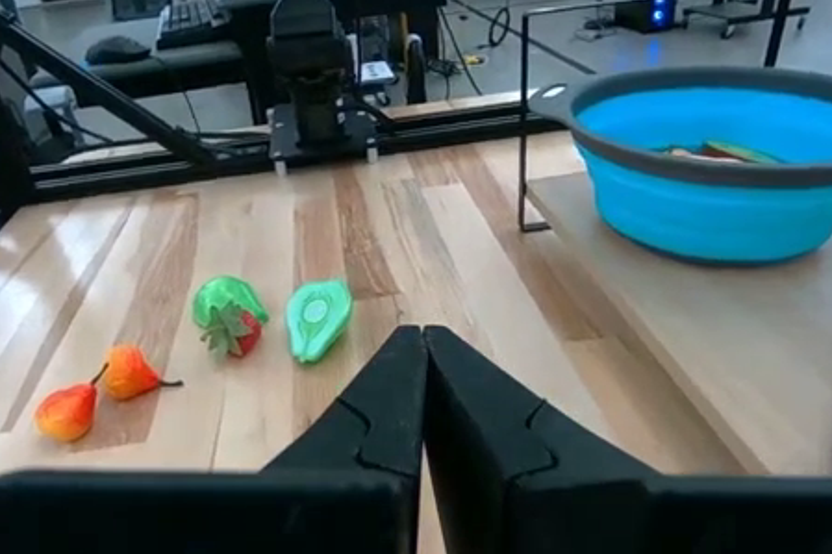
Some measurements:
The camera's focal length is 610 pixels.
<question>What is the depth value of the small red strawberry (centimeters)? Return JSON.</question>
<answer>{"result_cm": 40.6}</answer>
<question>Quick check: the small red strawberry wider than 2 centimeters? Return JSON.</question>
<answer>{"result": true}</answer>
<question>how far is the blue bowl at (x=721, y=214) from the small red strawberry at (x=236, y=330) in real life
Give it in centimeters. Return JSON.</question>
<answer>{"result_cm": 30.2}</answer>
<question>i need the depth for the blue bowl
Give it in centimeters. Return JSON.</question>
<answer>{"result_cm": 33.0}</answer>
